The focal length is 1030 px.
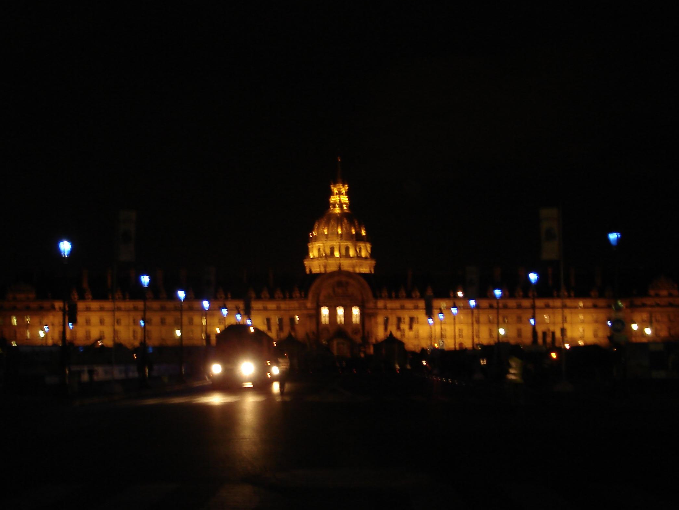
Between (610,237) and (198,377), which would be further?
(198,377)

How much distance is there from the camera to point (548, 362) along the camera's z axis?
201ft

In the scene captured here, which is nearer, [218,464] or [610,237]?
[218,464]

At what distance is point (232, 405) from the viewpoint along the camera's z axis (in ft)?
107

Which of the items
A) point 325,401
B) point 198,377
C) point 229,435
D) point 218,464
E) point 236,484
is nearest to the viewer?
point 236,484

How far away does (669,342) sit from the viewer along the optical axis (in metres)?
56.7

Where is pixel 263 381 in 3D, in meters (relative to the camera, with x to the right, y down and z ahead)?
(-3.84, 6.33, 51.64)

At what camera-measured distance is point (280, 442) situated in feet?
61.2

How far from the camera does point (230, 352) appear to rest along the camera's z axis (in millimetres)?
51545

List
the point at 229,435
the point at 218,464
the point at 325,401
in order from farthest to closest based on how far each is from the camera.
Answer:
the point at 325,401, the point at 229,435, the point at 218,464

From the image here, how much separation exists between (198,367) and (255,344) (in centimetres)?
2150

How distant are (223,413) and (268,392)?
1630cm

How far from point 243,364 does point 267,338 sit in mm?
7949

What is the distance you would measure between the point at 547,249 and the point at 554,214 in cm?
136

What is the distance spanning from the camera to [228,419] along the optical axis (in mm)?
25255

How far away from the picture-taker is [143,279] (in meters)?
57.3

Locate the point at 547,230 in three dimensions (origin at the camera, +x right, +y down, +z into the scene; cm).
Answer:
(795, -92, 3966)

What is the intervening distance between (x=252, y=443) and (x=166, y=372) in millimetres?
50712

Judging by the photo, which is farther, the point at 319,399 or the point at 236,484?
the point at 319,399

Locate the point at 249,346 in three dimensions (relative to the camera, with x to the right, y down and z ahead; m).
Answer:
(-4.58, 4.62, 52.07)

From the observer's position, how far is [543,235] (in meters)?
39.8

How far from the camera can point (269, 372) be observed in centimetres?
5723

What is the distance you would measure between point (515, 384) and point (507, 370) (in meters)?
15.3
